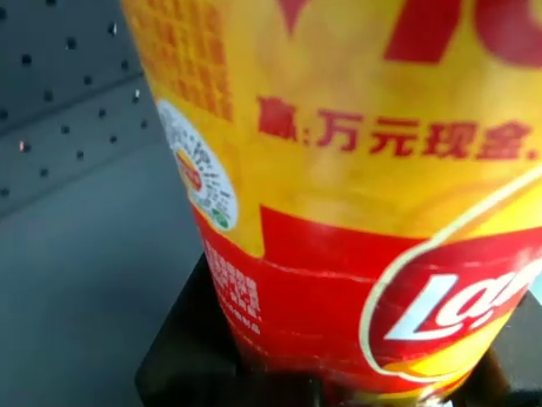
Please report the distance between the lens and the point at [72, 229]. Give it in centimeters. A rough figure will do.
Approx. 25 centimeters

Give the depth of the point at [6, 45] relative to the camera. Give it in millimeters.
Approx. 209 millimeters

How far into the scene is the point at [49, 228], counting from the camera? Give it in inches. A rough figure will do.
Approx. 10 inches

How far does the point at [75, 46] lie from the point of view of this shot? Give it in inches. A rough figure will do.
Approx. 9 inches

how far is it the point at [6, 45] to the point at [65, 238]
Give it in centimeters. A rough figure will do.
Approx. 11 centimeters

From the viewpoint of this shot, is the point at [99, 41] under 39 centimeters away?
Yes

